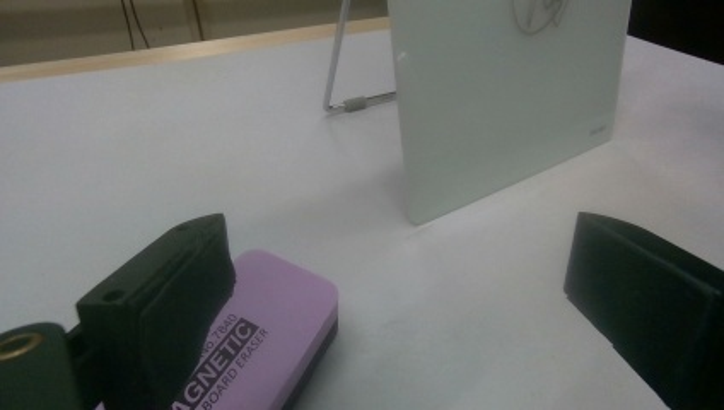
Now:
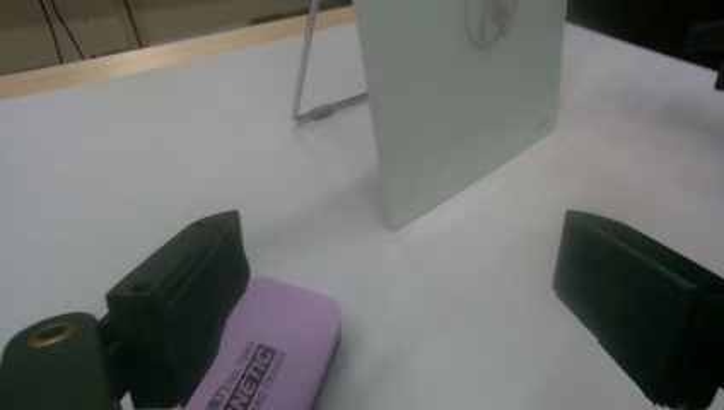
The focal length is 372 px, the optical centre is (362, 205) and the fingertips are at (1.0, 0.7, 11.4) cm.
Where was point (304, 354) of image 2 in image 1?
[288, 334]
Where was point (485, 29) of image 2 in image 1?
[534, 15]
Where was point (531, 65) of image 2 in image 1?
[585, 63]
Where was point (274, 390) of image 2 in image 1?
[246, 369]
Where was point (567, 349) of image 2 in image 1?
[590, 361]
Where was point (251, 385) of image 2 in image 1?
[223, 360]
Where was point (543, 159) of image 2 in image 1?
[593, 168]
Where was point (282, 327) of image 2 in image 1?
[271, 303]
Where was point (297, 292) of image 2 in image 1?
[294, 270]
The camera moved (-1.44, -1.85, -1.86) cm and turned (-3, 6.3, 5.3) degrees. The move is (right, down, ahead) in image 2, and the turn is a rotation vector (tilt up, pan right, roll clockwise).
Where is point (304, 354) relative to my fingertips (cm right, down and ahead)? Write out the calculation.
In image 1: (288, 334)
Lens distortion: small
With the camera's turn undone = (288, 334) rotated by (3, -6.3, -5.3) degrees = (258, 324)
Parallax in x = 258 − 304 = -46 px
Pixels from centre = 258 − 362 = -104 px
Depth = (focal length × move right − pixels from centre × move ahead) ÷ parallax = (372 × (-1.44) − (-104) × (-1.86)) ÷ (-46) = (-535.68 − 193.44) ÷ (-46) = -729.12 ÷ (-46) = 15.9 cm
Right of the camera = (x − centre x) × depth ÷ focal length = (304 − 362) × 15.9 ÷ 372 = -2.5 cm
Down from the camera = (y − centre y) × depth ÷ focal length = (354 − 205) × 15.9 ÷ 372 = 6.4 cm
From the fingertips = (right, down, depth) − fingertips = (-2.5, 6.4, 15.9) − (1.0, 0.7, 11.4) = (-3.5, 5.7, 4.5) cm
Is that point where the fingertips would close? no
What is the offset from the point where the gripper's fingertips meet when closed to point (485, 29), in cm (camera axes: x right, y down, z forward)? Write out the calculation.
In image 1: (534, 15)
Lens distortion: small
With the camera's turn undone = (534, 15) rotated by (3, -6.3, -5.3) degrees = (472, -15)
Parallax in y = -15 − 29 = -44 px
Pixels from centre = -15 − 205 = -220 px
Depth = (focal length × move down − pixels from centre × move ahead) ÷ parallax = (372 × (-1.85) − (-220) × (-1.86)) ÷ (-44) = (-688.2 − 409.2) ÷ (-44) = -1097.4 ÷ (-44) = 24.9 cm
Right of the camera ≈ 8.4 cm
Down from the camera ≈ -11.9 cm
From the fingertips = (right, down, depth) − fingertips = (8.4, -11.9, 24.9) − (1.0, 0.7, 11.4) = (7.4, -12.6, 13.5) cm
Is that point where the fingertips would close? no
